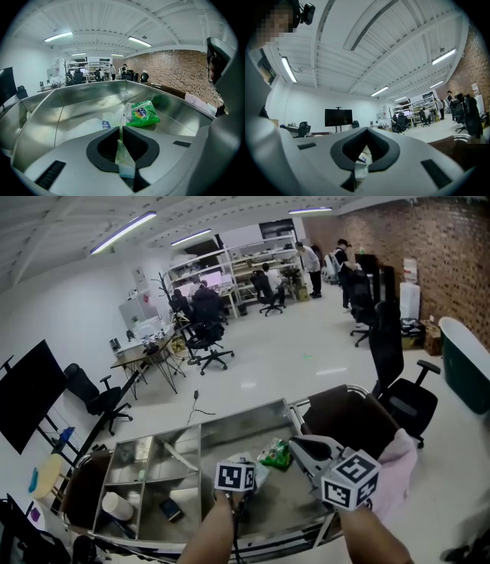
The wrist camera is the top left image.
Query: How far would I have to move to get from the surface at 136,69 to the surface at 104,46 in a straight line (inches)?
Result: The distance is about 115.5 inches.
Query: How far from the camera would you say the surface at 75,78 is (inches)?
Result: 79.3 inches or so.
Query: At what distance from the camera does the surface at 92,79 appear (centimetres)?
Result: Looks like 424.9 centimetres.
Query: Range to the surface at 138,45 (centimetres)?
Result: About 294.1 centimetres from the camera.
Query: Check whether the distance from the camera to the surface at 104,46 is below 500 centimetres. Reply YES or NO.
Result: YES
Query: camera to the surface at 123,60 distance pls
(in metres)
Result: Close to 4.809 metres.
